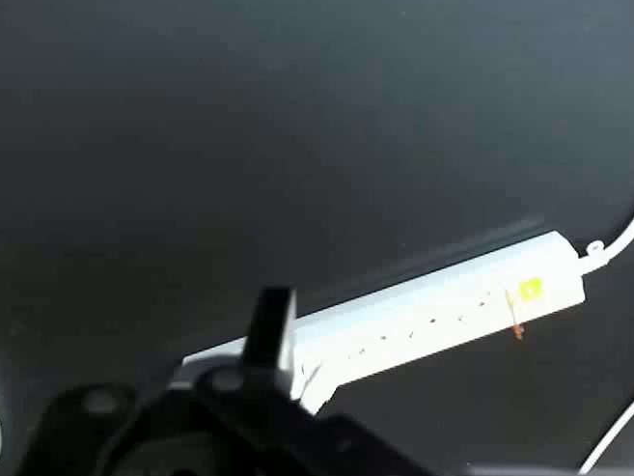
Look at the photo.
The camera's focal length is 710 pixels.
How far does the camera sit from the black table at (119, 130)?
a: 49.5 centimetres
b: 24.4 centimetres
a
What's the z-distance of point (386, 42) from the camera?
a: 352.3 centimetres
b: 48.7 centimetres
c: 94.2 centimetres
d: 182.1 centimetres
b
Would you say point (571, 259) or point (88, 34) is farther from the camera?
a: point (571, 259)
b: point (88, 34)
a
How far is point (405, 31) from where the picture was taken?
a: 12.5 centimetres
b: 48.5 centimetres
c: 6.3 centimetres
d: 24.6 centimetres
b
